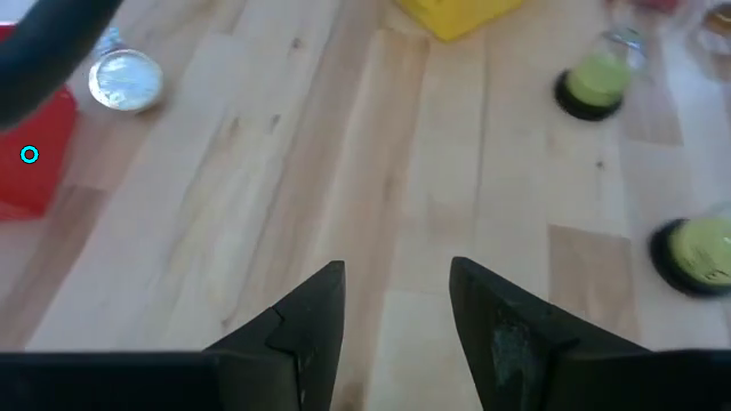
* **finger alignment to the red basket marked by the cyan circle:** 20.0 centimeters left, 1.4 centimeters up
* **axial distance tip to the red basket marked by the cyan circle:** 10.6 centimeters
